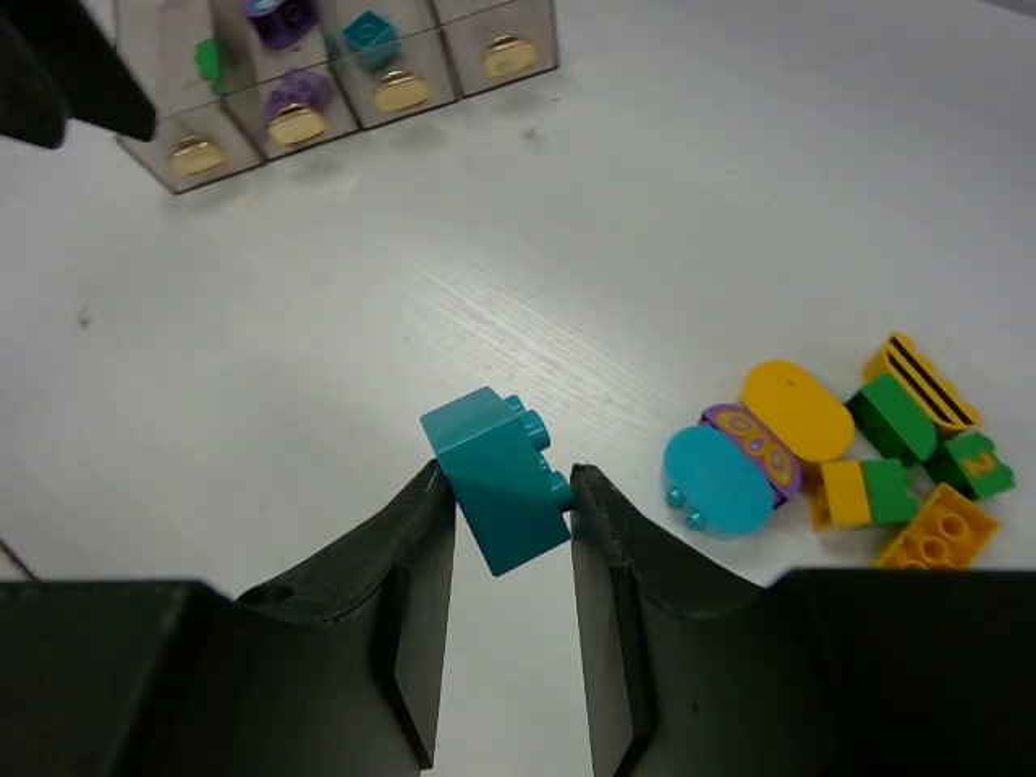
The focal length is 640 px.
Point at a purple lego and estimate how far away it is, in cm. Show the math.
Pixel: (732, 420)
Edges: (715, 405), (796, 493)
Size in the image = √((796 − 715)² + (493 − 405)²) = 120 px
Actual size ≈ 6.0 cm
Distance = focal length × actual size / size in the image = 640 × 6.0 / 120 = 32.0 cm
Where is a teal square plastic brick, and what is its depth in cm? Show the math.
Pixel: (488, 441)
Edges: (468, 395), (543, 552)
Size in the image = √((543 − 468)² + (552 − 395)²) = 174 px
Actual size ≈ 3.9 cm
Distance = focal length × actual size / size in the image = 640 × 3.9 / 174 = 14.3 cm
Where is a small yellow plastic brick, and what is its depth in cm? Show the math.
Pixel: (839, 505)
Edges: (836, 461), (842, 526)
Size in the image = √((842 − 836)² + (526 − 461)²) = 65 px
Actual size ≈ 3.2 cm
Distance = focal length × actual size / size in the image = 640 × 3.2 / 65 = 31.5 cm
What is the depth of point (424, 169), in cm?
46.5
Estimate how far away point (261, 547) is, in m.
0.385
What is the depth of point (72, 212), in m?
0.504
